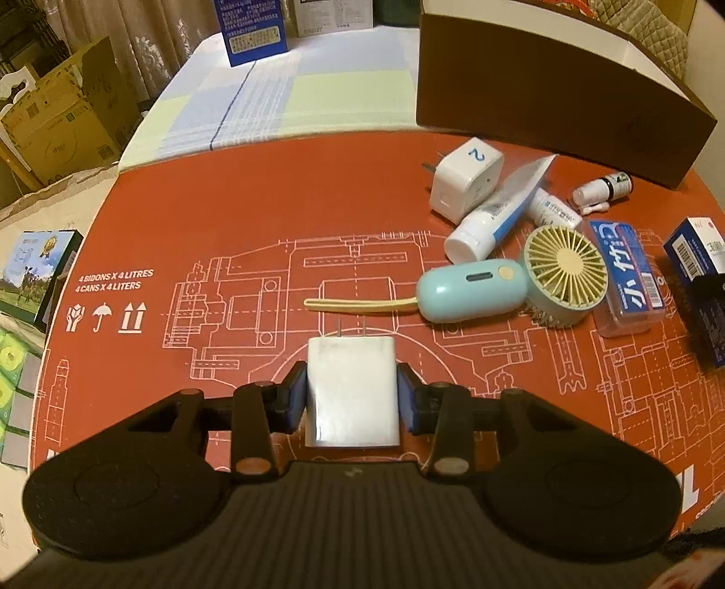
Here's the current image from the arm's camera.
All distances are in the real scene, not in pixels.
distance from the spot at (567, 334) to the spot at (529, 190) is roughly 4.1 inches
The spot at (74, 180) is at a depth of 30.0 inches.
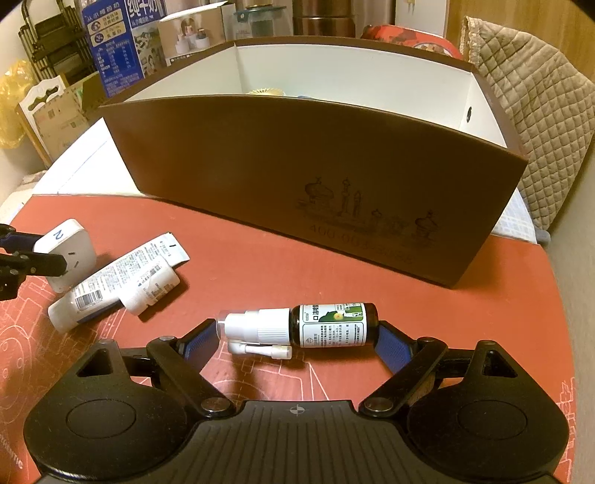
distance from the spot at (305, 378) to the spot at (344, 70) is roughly 13.9 inches
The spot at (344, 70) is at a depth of 11.9 inches.
